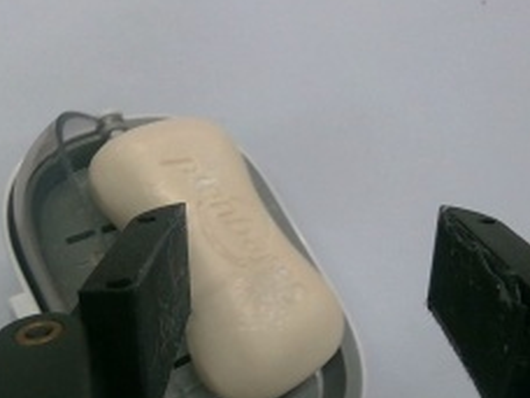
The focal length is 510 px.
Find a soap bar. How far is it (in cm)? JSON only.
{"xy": [266, 315], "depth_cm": 13.6}
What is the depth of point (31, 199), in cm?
15.0
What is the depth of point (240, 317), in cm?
13.5
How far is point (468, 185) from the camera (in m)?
0.23
